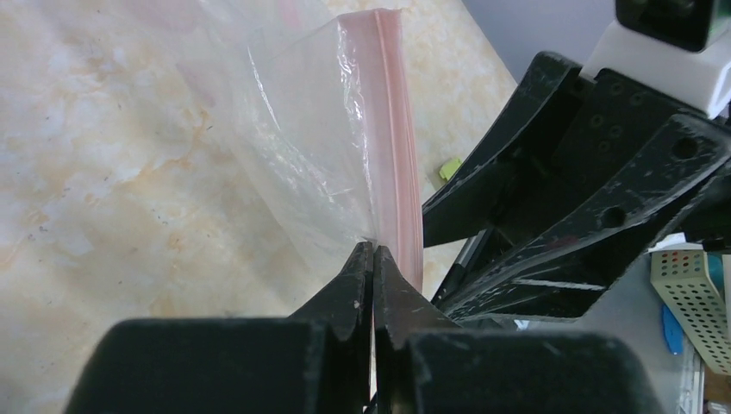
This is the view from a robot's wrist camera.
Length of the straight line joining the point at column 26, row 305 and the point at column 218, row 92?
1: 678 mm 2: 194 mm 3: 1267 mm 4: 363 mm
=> 2
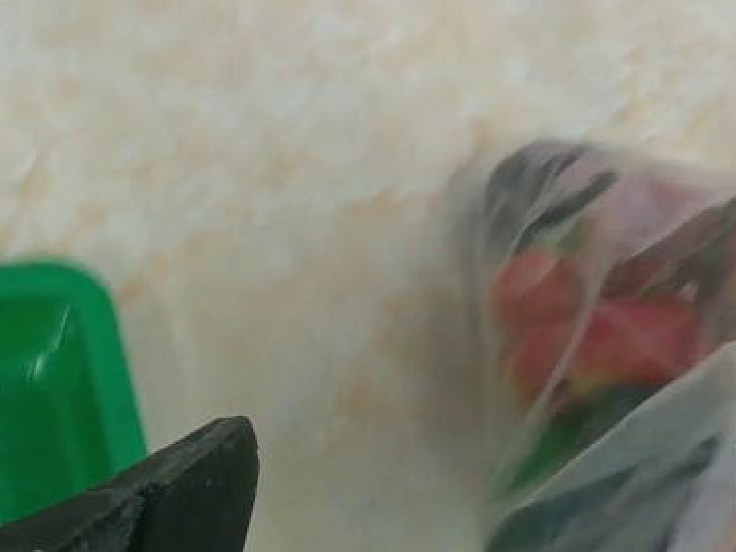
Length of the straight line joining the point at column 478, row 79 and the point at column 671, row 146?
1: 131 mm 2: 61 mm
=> 1
